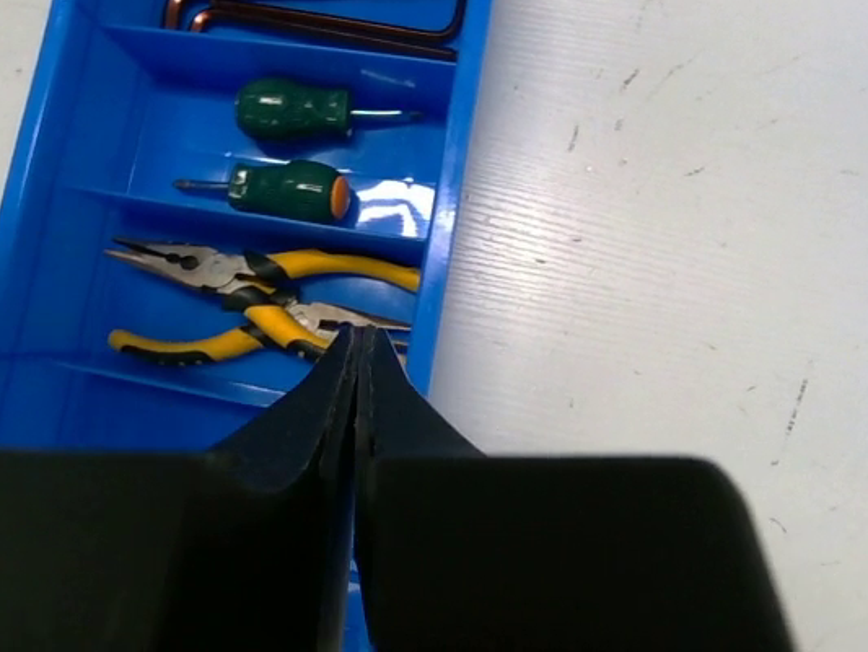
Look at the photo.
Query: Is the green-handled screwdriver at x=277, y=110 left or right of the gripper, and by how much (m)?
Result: Left: 0.052 m.
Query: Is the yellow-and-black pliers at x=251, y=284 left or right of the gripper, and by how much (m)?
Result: Left: 0.064 m.
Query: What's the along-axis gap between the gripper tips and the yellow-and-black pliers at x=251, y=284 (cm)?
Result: 11.5 cm.
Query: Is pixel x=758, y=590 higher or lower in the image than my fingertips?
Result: Lower.
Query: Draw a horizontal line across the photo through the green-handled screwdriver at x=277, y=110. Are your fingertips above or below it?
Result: Below.
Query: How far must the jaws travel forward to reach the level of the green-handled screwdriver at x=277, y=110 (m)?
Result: 0.185 m.
